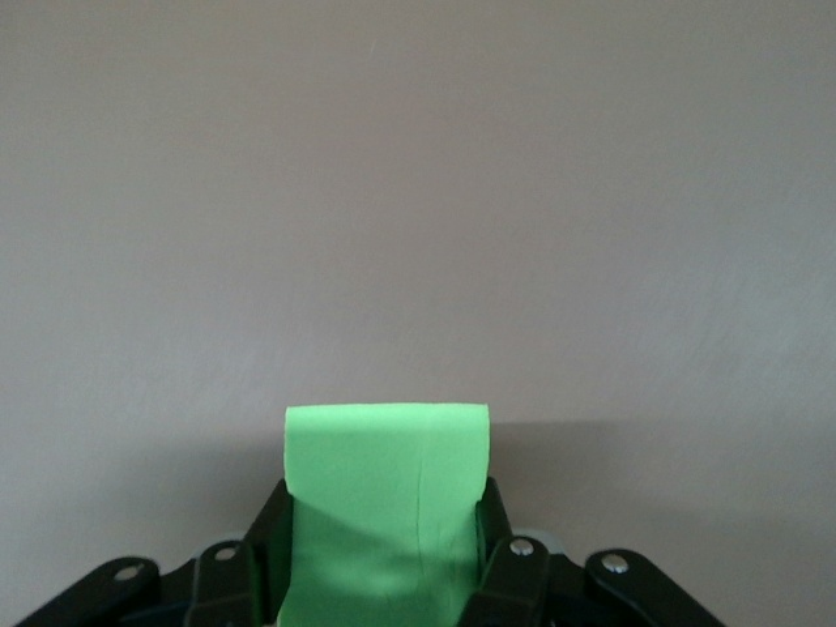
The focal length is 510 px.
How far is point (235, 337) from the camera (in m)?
0.258
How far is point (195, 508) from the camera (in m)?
0.249
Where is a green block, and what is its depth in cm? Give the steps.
Location: (384, 480)
Edge pixels: (294, 513), (474, 517)
Apparent span = √((474 - 294)² + (517 - 513)²) = 180 px
Actual span ≈ 5.0 cm
Depth = focal length × actual span / apparent span = 510 × 5.0 / 180 = 14.2 cm
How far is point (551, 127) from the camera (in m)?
0.232
